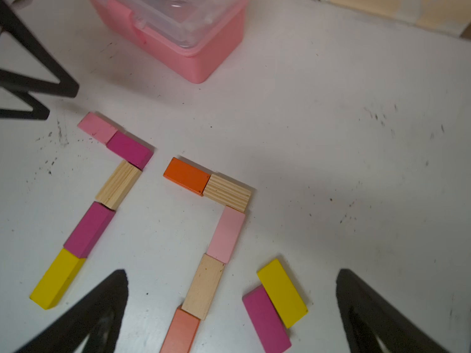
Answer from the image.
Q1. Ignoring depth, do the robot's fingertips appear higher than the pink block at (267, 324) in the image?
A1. yep

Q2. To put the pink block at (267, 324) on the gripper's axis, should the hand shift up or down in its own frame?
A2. down

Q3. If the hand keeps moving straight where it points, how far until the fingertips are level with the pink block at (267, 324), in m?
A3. roughly 0.073 m

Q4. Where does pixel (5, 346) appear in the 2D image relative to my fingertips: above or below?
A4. below

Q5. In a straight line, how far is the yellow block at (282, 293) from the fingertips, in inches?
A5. roughly 7.2 in

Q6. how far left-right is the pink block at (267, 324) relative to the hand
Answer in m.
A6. right: 0.042 m

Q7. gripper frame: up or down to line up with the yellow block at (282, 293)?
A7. down

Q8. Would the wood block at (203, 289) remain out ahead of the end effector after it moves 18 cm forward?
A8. nope

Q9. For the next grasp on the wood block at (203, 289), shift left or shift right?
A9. left

